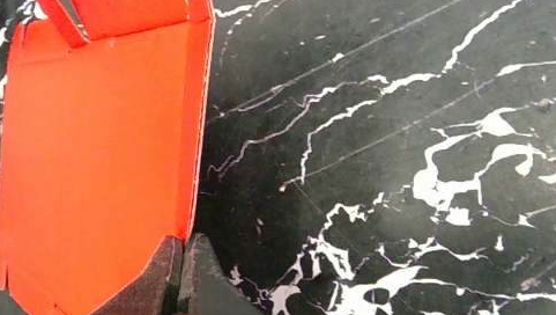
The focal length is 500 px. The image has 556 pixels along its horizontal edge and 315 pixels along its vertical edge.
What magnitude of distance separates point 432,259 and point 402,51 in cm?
8.0

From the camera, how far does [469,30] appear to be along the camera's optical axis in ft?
0.64

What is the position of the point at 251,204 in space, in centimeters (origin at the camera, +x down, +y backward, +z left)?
(2.1, -22.3, 1.3)

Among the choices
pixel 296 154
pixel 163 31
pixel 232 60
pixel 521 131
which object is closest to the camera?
pixel 163 31

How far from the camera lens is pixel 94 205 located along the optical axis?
0.637 ft

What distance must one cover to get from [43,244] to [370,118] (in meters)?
0.16

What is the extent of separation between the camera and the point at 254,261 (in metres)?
0.22

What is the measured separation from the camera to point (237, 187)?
228 mm

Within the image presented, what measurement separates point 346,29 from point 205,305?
15.6cm

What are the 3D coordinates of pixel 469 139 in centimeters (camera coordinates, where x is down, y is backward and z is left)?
(-0.6, -18.8, -6.7)

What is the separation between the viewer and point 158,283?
0.319ft

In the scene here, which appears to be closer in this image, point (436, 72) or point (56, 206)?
point (436, 72)

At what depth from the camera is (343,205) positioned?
0.20 metres

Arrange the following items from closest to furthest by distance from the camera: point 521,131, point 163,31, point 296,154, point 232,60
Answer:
point 163,31 < point 521,131 < point 296,154 < point 232,60

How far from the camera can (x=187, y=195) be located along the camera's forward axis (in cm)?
15.6

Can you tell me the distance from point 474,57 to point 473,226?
0.198 ft

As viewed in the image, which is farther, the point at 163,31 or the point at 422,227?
the point at 422,227

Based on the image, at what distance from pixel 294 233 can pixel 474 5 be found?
10.9cm

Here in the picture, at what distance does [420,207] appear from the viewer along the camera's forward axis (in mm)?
192

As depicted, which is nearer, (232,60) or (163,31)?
(163,31)

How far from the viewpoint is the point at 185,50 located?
0.503 ft

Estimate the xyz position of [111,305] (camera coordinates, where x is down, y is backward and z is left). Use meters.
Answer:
(0.026, -0.086, 0.030)

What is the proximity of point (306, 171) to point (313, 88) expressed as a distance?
0.116 feet
